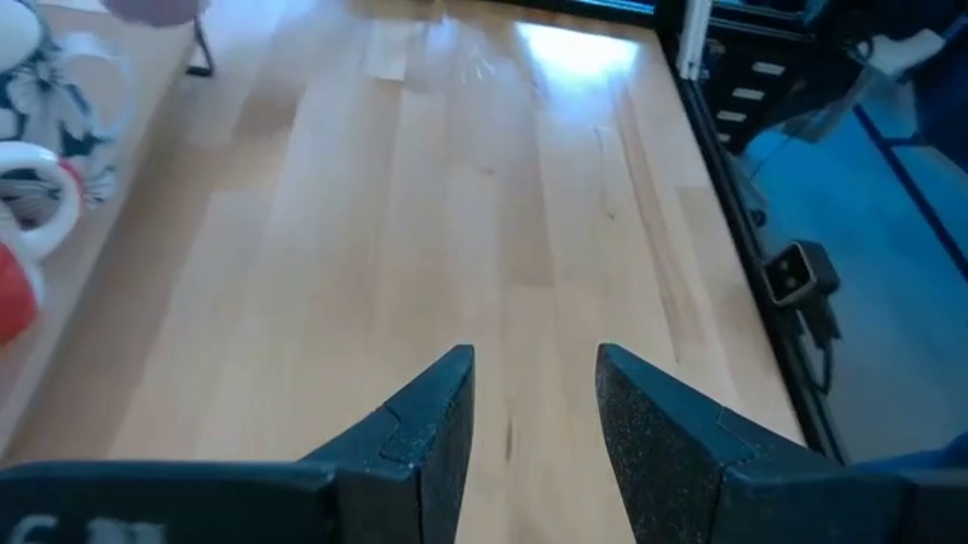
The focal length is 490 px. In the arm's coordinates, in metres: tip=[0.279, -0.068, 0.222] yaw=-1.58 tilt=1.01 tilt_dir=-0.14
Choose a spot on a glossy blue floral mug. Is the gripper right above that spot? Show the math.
Glossy blue floral mug: at (49, 115)
Spot straight below the gripper: (429, 537)
Gap right in the picture ~ -0.228 m
Gap up in the picture ~ 0.174 m
Picture right, in the arm's axes = (cos(yaw), sin(yaw)) = (cos(-1.58), sin(-1.58)) = (-0.009, -1.000)
Picture up, in the arm's axes = (-sin(yaw), cos(yaw)) = (1.000, -0.009)
Move = gap right * picture right + gap up * picture up = -0.228 * (-0.009, -1.000) + 0.174 * (1.000, -0.009) = (0.176, 0.226) m
New position = tip + move = (0.279, -0.068) + (0.176, 0.226) = (0.455, 0.158) m
Length of the move = sqrt(0.176**2 + 0.226**2) = 0.286 m
Lined up (within 0.02 m)? 0.286 >= 0.02, so no
